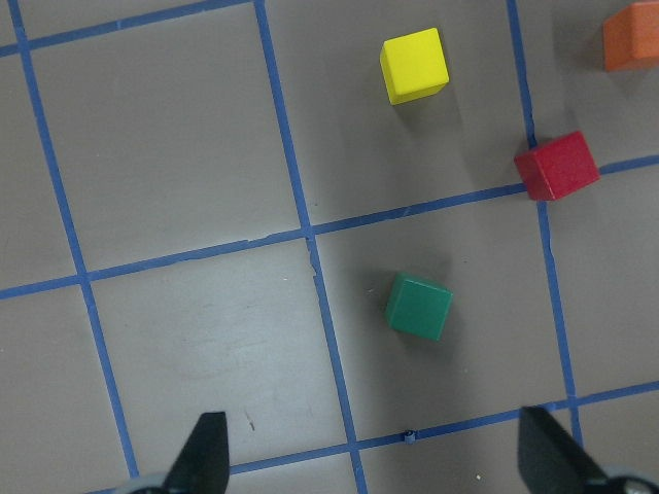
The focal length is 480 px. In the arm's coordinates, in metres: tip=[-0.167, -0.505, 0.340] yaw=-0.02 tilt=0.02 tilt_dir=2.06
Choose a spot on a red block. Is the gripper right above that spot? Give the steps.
Red block: at (559, 167)
Spot straight below the gripper: (347, 274)
Gap right in the picture ≈ 0.196 m
Gap up in the picture ≈ 0.105 m
Picture right, in the arm's axes = (cos(yaw), sin(yaw)) = (cos(-0.02), sin(-0.02)) = (1.000, -0.020)
Picture up, in the arm's axes = (-sin(yaw), cos(yaw)) = (0.020, 1.000)
Move = gap right × picture right + gap up × picture up = 0.196 × (1.000, -0.020) + 0.105 × (0.020, 1.000) = (0.198, 0.101) m
Goal = tip + move = (-0.167, -0.505) + (0.198, 0.101) = (0.031, -0.404) m
Length of the move = √(0.198² + 0.101²) = 0.222 m
Lined up (within 0.02 m)? 0.222 ≥ 0.02, so no
